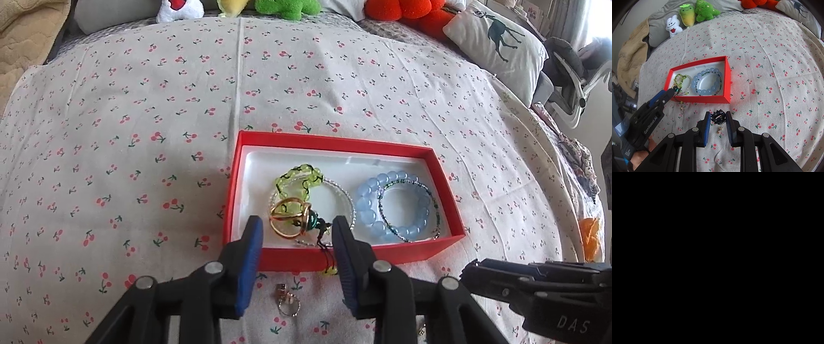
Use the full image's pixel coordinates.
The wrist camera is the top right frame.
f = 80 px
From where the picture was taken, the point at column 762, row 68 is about 18.2 cm away.
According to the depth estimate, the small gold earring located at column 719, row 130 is 16.6 cm from the camera.
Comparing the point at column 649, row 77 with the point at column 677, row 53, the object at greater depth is the point at column 649, row 77.
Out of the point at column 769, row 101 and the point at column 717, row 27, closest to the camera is the point at column 769, row 101.
